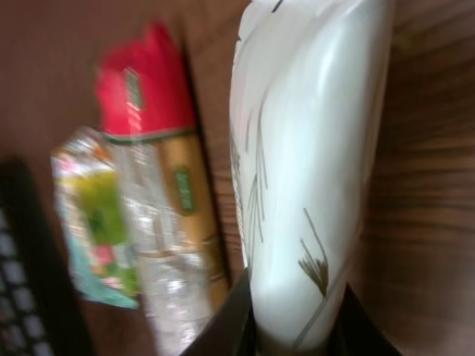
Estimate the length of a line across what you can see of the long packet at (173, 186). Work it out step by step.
Actual size ≈ 5.9 cm
Opposite edges: (121, 200), (206, 179)
Size in the image = √((206 - 121)² + (200 - 179)²) = 88 px
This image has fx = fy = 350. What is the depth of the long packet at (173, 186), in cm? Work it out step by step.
Depth = focal length × actual size / size in the image = 350 × 5.9 / 88 = 23.5 cm
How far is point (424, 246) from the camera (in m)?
0.17
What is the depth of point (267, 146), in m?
0.07
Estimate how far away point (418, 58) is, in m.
0.15
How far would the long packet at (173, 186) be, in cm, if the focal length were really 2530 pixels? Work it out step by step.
Depth = focal length × actual size / size in the image = 2530 × 5.9 / 88 = 169.6 cm
